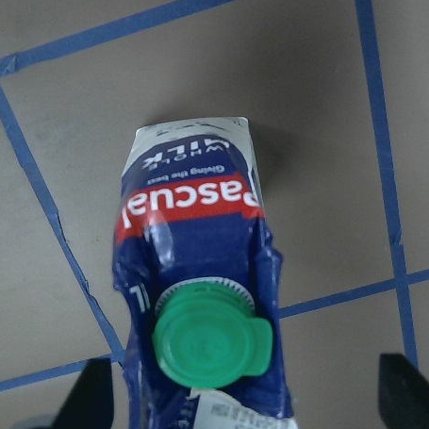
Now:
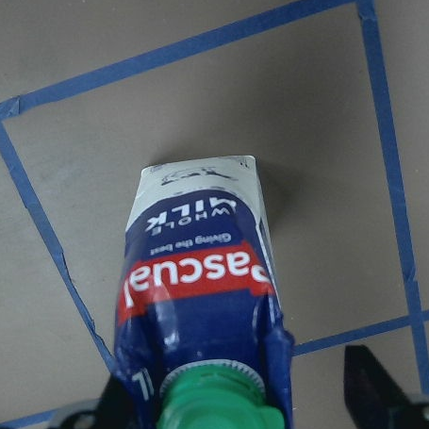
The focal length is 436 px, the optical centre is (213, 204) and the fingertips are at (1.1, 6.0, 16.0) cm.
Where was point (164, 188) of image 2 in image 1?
[159, 137]
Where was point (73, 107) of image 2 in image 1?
[69, 66]
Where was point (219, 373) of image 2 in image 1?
[211, 288]
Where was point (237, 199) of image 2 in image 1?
[230, 143]
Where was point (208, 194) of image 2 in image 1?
[203, 137]
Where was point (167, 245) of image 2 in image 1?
[163, 176]
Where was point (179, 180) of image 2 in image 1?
[174, 131]
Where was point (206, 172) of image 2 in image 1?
[199, 124]
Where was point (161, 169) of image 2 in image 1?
[156, 126]
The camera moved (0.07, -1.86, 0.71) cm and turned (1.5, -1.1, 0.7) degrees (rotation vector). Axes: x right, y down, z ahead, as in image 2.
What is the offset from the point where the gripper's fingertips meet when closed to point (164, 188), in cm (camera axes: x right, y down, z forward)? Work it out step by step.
In image 1: (159, 137)
Lens distortion: small
Without the rotation = (159, 137) rotated by (-1.5, 1.1, -0.7) degrees = (167, 149)
Disparity in y = 149 - 188 = -39 px
Pixels from centre = 149 - 204 = -55 px
Depth = (focal length × move down - pixels from centre × move ahead) / disparity = (436 × (-1.86) - (-55) × 0.71) / (-39) = (-810.96 - (-39.05)) / (-39) = -771.91 / (-39) = 19.8 cm
Right of the camera = (x - centre x) × depth / focal length = (164 - 213) × 19.8 / 436 = -2.2 cm
Down from the camera = (y - centre y) × depth / focal length = (188 - 204) × 19.8 / 436 = -0.7 cm
Offset = (right, down, depth) - fingertips = (-2.2, -0.7, 19.8) - (1.1, 6.0, 16.0) = (-3.3, -6.7, 3.8) cm
Between the fingers? no
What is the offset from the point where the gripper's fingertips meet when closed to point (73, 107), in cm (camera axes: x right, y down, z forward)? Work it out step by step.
In image 1: (69, 66)
Lens distortion: small
Without the rotation = (69, 66) rotated by (-1.5, 1.1, -0.7) degrees = (78, 81)
Disparity in y = 81 - 107 = -26 px
Pixels from centre = 81 - 204 = -123 px
Depth = (focal length × move down - pixels from centre × move ahead) / disparity = (436 × (-1.86) - (-123) × 0.71) / (-26) = (-810.96 - (-87.33)) / (-26) = -723.63 / (-26) = 27.8 cm
Right of the camera = (x - centre x) × depth / focal length = (73 - 213) × 27.8 / 436 = -8.9 cm
Down from the camera = (y - centre y) × depth / focal length = (107 - 204) × 27.8 / 436 = -6.2 cm
Offset = (right, down, depth) - fingertips = (-8.9, -6.2, 27.8) - (1.1, 6.0, 16.0) = (-10.0, -12.2, 11.8) cm
Between the fingers? no
